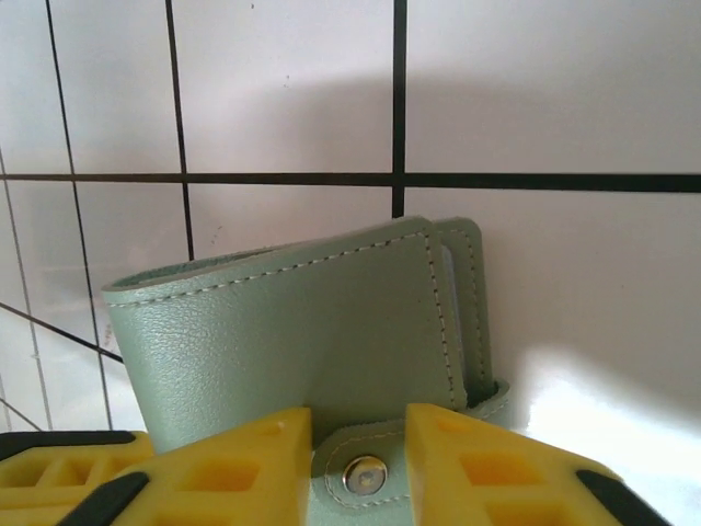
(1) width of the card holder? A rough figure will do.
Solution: 41 mm.
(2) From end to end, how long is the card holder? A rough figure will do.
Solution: 84 mm.
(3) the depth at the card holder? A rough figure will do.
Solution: 88 mm.
